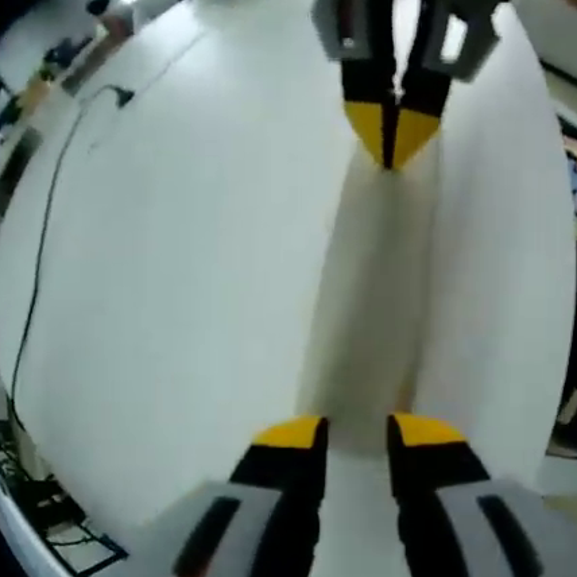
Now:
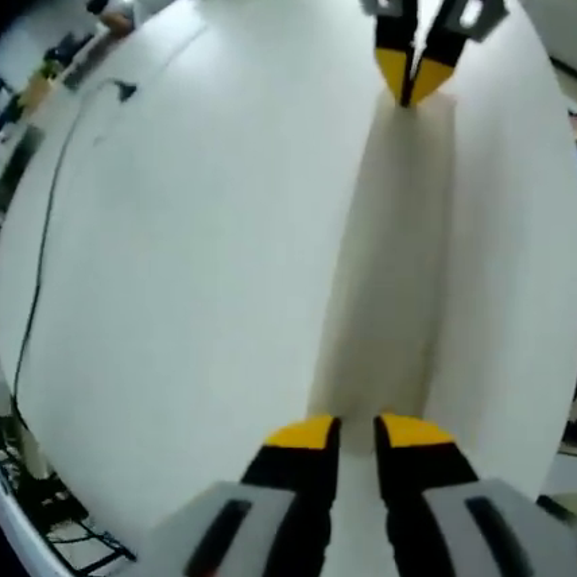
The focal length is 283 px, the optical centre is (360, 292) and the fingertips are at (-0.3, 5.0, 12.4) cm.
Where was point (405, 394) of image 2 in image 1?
[392, 399]
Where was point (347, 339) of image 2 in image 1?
[332, 351]
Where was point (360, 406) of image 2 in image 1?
[347, 409]
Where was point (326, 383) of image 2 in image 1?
[314, 388]
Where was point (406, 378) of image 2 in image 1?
[394, 383]
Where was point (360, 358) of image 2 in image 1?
[347, 365]
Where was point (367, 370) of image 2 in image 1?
[354, 376]
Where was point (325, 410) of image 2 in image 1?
[312, 411]
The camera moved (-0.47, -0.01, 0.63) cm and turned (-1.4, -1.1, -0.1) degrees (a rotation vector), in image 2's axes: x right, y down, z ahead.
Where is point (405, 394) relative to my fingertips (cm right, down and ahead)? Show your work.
Same point in image 1: (392, 399)
Lens distortion: small
Corrected for the turn = (392, 399) rotated by (1.4, 1.1, 0.1) degrees = (397, 391)
Disparity in x = 397 - 405 = -8 px, too small to triangulate
Depth ~ 14.0 cm
Right of the camera ~ 2.3 cm
Down from the camera ~ 5.3 cm
Offset = (right, down, depth) - fingertips = (2.3, 5.3, 14.0) - (-0.3, 5.0, 12.4) = (2.6, 0.3, 1.6) cm
Would closing now pinch that exact spot? no
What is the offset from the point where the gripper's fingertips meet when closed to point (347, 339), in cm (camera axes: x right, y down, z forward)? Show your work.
Same point in image 1: (332, 351)
Lens distortion: small
Corrected for the turn = (332, 351) rotated by (1.4, 1.1, 0.1) degrees = (338, 344)
Disparity in x = 338 - 347 = -9 px, too small to triangulate
Depth ~ 14.6 cm
Right of the camera = (x - centre x) * depth / focal length = (347 - 360) * 14.6 / 283 = -0.7 cm
Down from the camera = (y - centre y) * depth / focal length = (339 - 292) * 14.6 / 283 = 2.4 cm
Offset = (right, down, depth) - fingertips = (-0.7, 2.4, 14.6) - (-0.3, 5.0, 12.4) = (-0.4, -2.6, 2.2) cm
Would closing now pinch that exact spot? no
